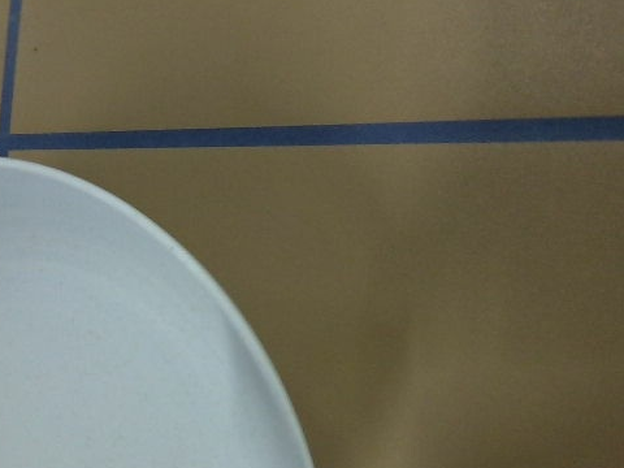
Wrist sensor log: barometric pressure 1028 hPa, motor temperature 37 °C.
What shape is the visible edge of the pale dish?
A curved arc
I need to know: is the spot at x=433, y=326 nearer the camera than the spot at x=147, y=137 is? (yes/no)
yes
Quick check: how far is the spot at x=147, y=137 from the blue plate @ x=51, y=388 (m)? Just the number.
0.176
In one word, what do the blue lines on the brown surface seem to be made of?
Tape
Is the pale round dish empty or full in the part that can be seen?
Empty
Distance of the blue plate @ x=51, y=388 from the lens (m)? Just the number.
0.185
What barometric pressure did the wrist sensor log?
1028 hPa
